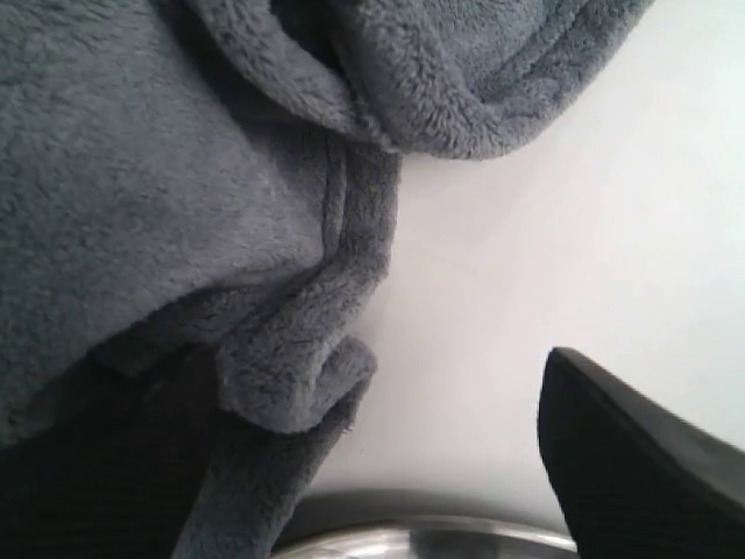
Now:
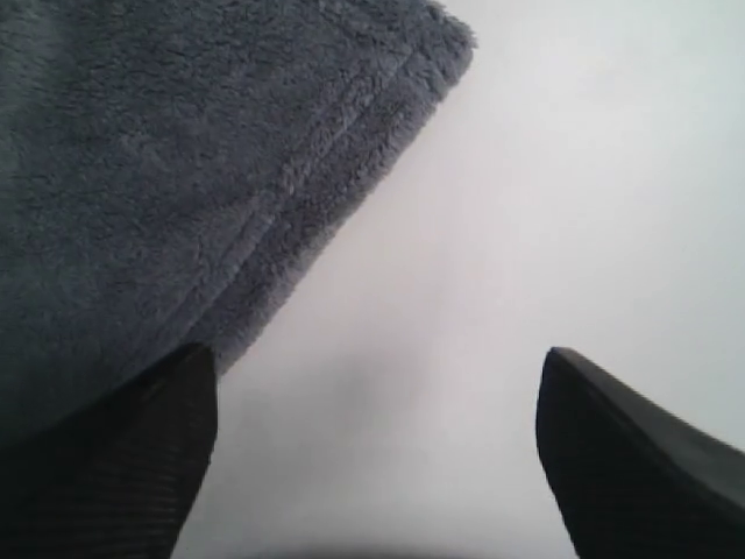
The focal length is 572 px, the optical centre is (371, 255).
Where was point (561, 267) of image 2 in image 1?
out of view
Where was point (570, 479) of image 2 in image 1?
on the gripper
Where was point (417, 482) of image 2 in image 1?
hidden
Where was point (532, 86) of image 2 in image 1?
out of view
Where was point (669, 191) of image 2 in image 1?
out of view
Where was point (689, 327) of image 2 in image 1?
out of view
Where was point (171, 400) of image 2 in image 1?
on the gripper
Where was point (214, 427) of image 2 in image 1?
on the gripper
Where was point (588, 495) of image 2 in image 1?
on the gripper
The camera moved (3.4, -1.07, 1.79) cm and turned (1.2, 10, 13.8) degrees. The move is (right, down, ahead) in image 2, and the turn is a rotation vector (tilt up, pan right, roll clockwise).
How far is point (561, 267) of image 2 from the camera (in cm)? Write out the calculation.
Same point in image 1: out of view, so can't triangulate
Depth by eye ≈ 17.2 cm
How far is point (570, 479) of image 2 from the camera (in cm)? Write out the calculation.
Same point in image 1: it moves with the camera, so can't triangulate
Depth by eye ≈ 10.4 cm
